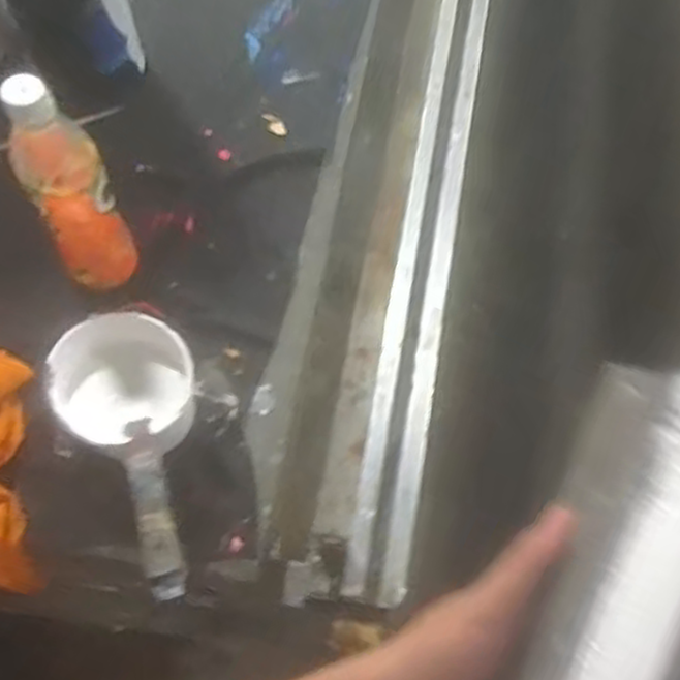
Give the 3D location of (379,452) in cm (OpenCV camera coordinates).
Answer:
(3.5, 9.9, 69.0)

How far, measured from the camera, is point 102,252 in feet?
2.484

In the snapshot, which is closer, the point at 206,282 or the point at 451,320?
the point at 206,282

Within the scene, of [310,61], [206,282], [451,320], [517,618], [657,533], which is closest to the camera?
[657,533]

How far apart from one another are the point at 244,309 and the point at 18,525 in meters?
0.280

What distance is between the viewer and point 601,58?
211.2 centimetres

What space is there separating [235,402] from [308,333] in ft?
0.334

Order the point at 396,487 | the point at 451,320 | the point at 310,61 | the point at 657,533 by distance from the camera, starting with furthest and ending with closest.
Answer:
the point at 451,320, the point at 310,61, the point at 396,487, the point at 657,533

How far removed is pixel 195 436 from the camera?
0.721m

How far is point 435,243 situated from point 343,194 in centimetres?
11.4

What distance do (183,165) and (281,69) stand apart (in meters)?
0.161

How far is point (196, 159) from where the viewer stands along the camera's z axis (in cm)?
88.0

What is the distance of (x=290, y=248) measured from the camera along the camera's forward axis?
825 millimetres

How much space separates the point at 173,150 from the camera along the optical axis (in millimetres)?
887

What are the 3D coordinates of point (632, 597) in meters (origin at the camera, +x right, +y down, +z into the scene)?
(0.124, 0.109, 0.313)

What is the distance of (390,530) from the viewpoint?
2.181 ft

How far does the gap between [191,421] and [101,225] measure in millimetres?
181

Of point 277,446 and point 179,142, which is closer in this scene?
point 277,446

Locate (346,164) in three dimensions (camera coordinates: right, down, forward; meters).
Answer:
(0.011, -0.179, 0.869)

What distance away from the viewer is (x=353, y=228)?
83.1 cm

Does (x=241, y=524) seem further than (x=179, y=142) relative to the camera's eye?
No

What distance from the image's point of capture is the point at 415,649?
39.8 centimetres

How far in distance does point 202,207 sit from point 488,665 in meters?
0.588
